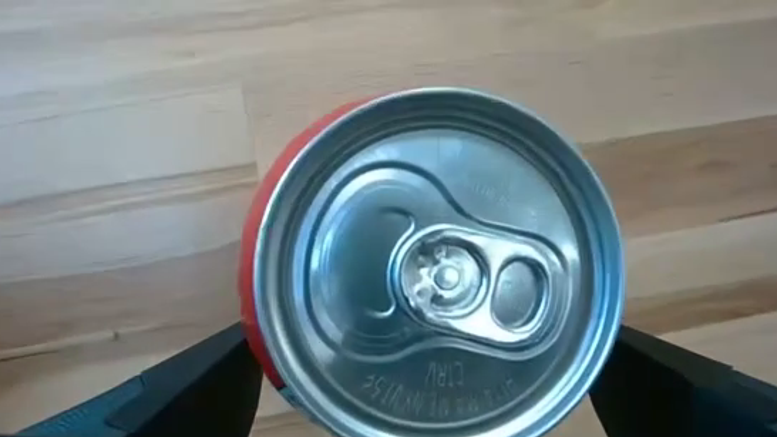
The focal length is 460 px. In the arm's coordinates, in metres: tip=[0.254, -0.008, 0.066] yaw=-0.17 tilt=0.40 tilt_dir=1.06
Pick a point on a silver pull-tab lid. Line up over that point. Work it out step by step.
Silver pull-tab lid: pixel (436, 278)
Where the gripper would land: (423, 340)
Error right in the image ≈ -0.004 m
Error up in the image ≈ 0.016 m
Image right, in the arm's axes = (cos(yaw), sin(yaw)) = (cos(-0.17), sin(-0.17)) = (0.986, -0.169)
Image up, in the arm's axes = (-sin(yaw), cos(yaw)) = (0.169, 0.986)
Move = error right × image right + error up × image up = -0.004 × (0.986, -0.169) + 0.016 × (0.169, 0.986) = (-0.001, 0.016) m
Goal = tip + move = (0.254, -0.008) + (-0.001, 0.016) = (0.253, 0.008) m
Distance to move = √((-0.001)² + 0.016²) = 0.016 m
Lined up already (within 0.02 m)? 0.016 < 0.02, so yes
